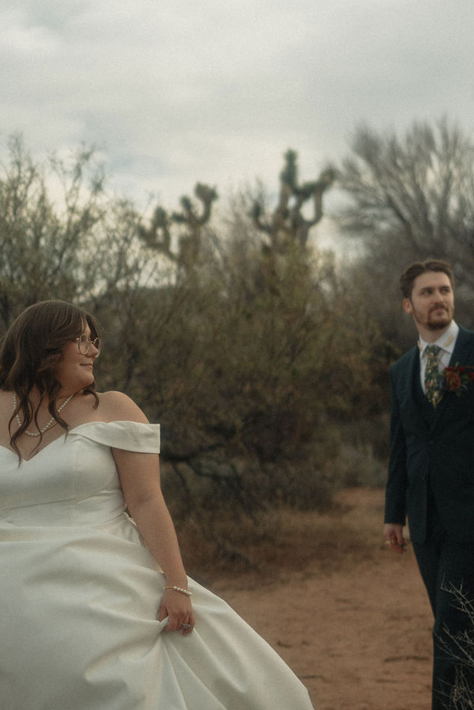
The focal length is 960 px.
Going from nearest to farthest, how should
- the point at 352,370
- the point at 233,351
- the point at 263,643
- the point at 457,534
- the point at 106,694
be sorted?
the point at 106,694, the point at 263,643, the point at 457,534, the point at 233,351, the point at 352,370

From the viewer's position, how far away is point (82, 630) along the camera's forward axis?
2.70 m

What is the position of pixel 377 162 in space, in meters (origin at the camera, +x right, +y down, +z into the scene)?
(3.26, -4.46, 22.73)

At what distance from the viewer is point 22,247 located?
342 inches

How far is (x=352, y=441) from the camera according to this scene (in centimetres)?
1763

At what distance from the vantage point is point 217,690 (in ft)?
9.47

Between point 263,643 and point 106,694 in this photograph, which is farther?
point 263,643

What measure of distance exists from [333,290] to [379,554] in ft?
18.0

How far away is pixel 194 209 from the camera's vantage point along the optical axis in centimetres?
2454

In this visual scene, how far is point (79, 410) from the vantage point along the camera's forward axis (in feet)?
10.2

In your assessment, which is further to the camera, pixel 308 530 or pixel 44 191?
pixel 308 530

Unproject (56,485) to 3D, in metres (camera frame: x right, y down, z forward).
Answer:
(-0.56, 0.40, 2.93)

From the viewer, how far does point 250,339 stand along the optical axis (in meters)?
10.6

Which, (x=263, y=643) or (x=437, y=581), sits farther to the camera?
(x=437, y=581)

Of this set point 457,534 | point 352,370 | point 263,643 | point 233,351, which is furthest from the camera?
point 352,370

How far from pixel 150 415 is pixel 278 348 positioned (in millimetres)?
2104

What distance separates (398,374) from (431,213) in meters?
17.9

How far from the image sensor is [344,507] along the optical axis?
12488 millimetres

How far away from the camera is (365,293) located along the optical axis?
21.0 m

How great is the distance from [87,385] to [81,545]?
59cm

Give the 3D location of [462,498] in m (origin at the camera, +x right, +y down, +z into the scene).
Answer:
(0.96, 0.61, 4.08)

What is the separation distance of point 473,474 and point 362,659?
8.91 feet

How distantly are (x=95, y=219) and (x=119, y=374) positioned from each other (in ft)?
4.89
